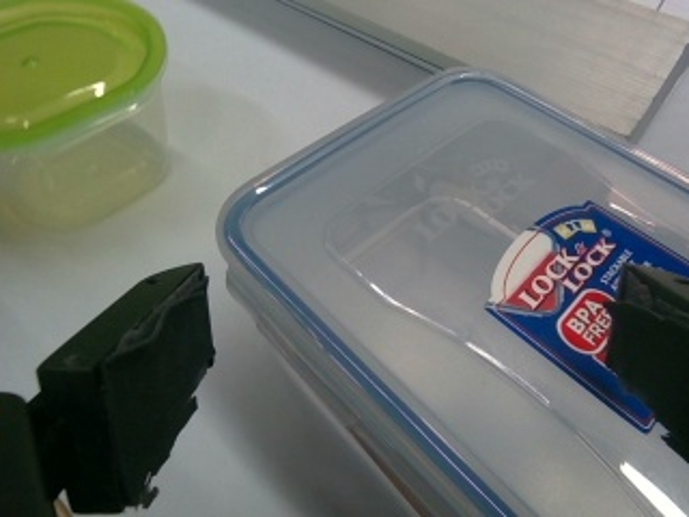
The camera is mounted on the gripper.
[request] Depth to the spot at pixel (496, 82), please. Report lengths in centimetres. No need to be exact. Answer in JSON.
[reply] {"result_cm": 16}
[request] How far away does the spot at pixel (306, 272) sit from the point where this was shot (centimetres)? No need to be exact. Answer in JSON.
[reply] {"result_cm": 12}
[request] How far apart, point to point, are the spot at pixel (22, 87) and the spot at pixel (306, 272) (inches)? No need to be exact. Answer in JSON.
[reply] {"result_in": 6}
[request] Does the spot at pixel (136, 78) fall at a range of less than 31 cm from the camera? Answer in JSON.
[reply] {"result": true}
